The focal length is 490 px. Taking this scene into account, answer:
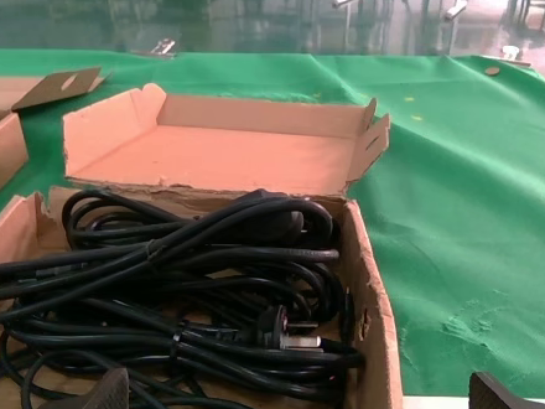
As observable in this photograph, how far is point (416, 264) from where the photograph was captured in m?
0.353

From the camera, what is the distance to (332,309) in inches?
11.69

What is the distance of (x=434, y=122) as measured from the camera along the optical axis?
53.4cm

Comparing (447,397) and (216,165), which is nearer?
(447,397)

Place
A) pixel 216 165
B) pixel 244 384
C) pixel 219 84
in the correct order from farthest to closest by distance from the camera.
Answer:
pixel 219 84
pixel 216 165
pixel 244 384

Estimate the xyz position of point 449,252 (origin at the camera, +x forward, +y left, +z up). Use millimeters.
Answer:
(363, -133, -36)

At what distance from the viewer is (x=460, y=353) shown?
0.287 m

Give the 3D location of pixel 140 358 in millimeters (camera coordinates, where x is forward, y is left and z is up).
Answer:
(276, 74, -86)

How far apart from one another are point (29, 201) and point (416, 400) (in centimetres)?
29.0

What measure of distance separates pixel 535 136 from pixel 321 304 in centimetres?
34.9

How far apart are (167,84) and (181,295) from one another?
15.72 inches

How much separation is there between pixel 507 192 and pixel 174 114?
13.94 inches

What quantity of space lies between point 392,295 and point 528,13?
373.1cm

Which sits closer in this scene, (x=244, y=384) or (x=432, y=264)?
(x=244, y=384)

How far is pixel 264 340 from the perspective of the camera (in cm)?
25.8

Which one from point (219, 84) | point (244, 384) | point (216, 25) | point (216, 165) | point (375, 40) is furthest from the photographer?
point (216, 25)

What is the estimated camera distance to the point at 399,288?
33.6 centimetres

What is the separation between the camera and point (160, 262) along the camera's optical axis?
28.7cm

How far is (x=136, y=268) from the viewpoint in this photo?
11.38 inches

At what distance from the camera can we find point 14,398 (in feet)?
0.909

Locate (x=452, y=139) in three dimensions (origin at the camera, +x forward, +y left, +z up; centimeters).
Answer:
(50.0, -18.9, 6.8)

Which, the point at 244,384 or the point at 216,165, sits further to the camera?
the point at 216,165
